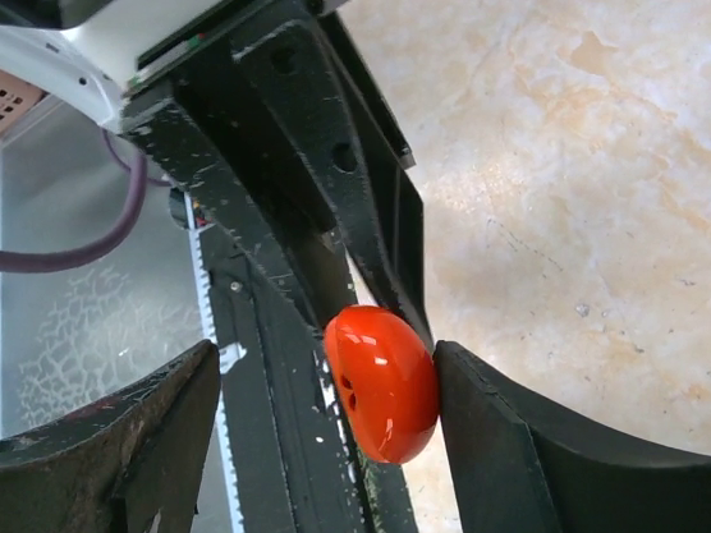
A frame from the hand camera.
Question: Can you tell me whether point (x=609, y=437) or the glossy red lid near (x=382, y=381) is closer to the camera?
A. the glossy red lid near (x=382, y=381)
B. point (x=609, y=437)
Answer: B

Question: Can you tell me whether point (x=161, y=49) or point (x=443, y=139) is closer to the camera?
A. point (x=161, y=49)
B. point (x=443, y=139)
Answer: A

Question: Can you tell me whether point (x=133, y=523) or point (x=238, y=64) is closer to the camera?
A. point (x=238, y=64)
B. point (x=133, y=523)
Answer: B

Question: Can you tell me whether point (x=3, y=390) or point (x=508, y=362) is closer to the camera?
A. point (x=3, y=390)
B. point (x=508, y=362)
Answer: B

Question: Can you measure point (x=508, y=362) to point (x=443, y=139)?
A. 0.195 meters
B. 0.306 meters
C. 0.480 meters
Answer: A

Question: Give the 3D distance separating point (x=3, y=390) and the glossy red lid near (x=382, y=381).
A. 0.676 meters
B. 0.301 meters
C. 0.451 meters
Answer: A

